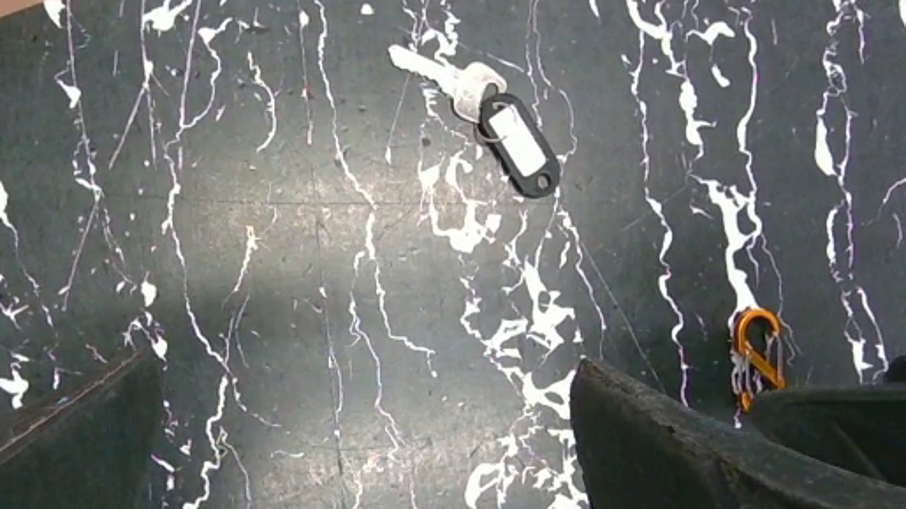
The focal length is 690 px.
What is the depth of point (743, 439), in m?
0.10
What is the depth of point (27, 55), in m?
0.27
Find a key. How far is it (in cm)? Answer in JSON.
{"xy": [467, 87], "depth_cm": 29.3}
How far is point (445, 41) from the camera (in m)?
0.29
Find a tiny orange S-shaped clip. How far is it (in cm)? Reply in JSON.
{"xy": [757, 372], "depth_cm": 32.1}
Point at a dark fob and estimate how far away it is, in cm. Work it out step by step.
Pixel: (507, 125)
Edge pixels: (490, 98), (546, 194)
Apparent size = sqrt((546 - 490)^2 + (194 - 98)^2) = 111 px
Physical size: about 4.8 cm
Depth = focal length * physical size / apparent size = 690 * 4.8 / 111 = 29.8 cm
